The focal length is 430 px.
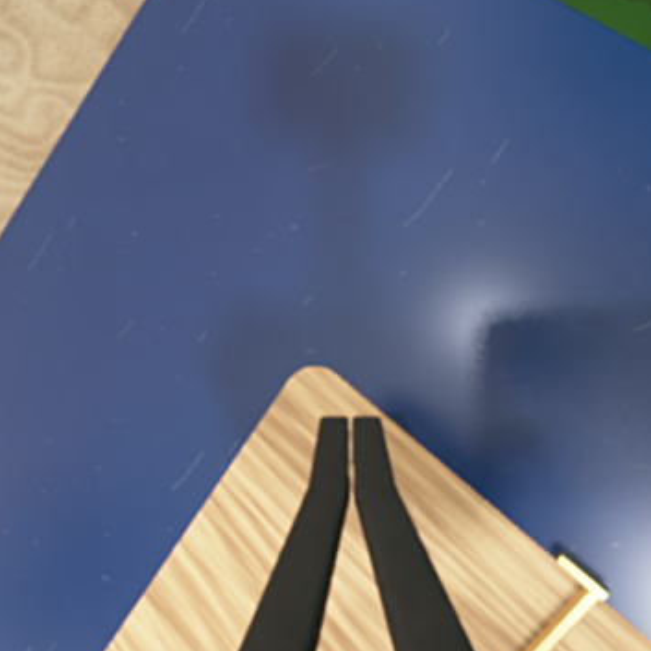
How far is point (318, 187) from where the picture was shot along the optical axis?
0.621ft

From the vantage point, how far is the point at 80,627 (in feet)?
0.78

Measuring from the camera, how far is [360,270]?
0.588ft

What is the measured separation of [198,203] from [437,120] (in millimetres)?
122

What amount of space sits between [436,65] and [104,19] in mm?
234

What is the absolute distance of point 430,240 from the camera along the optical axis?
167 millimetres

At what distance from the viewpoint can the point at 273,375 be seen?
0.20 meters

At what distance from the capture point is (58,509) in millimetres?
250

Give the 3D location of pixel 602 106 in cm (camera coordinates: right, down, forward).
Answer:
(9.7, -7.7, 14.4)

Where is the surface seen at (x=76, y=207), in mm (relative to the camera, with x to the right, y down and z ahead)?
(-146, -71, 255)

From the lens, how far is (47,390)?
10.18 inches

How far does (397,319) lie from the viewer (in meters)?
0.17
